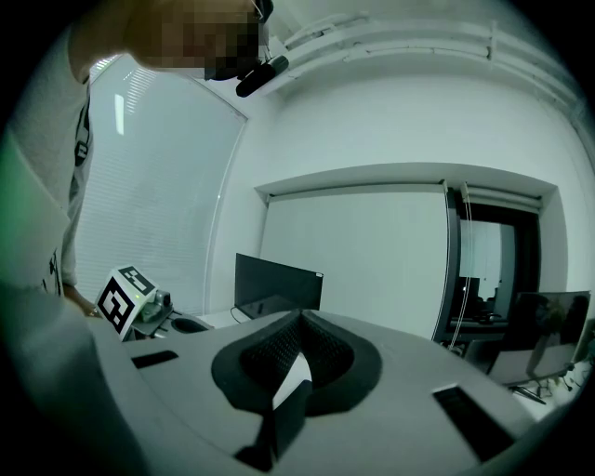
1. Estimate the camera's range to point (190,310).
81.7 cm.
2. What is the depth value of point (208,203)?
92.2 cm.
3. Distance between point (210,183) and point (238,186) please
23.3 cm.
4. How far is point (281,232) to point (208,203)?
61.0 cm.
